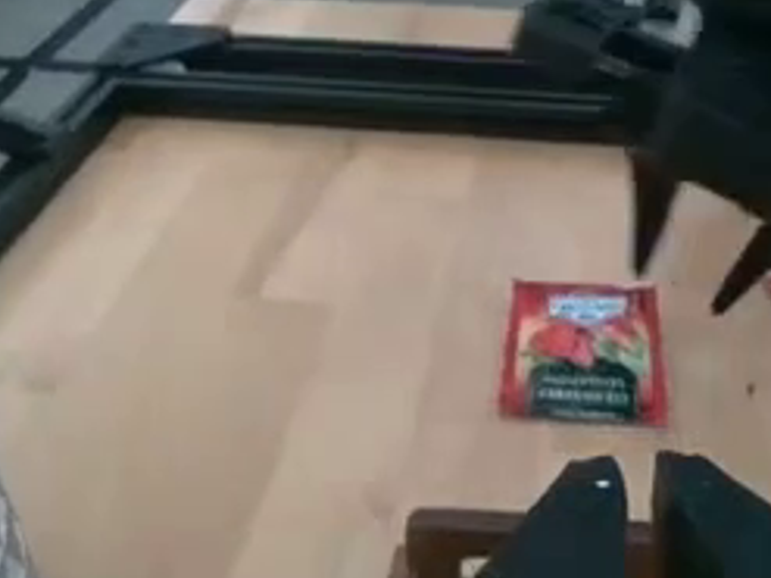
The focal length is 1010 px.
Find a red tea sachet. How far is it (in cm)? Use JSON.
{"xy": [582, 338], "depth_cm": 42.2}
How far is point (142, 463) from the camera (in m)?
0.360
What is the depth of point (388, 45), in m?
0.606
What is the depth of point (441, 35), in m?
0.635
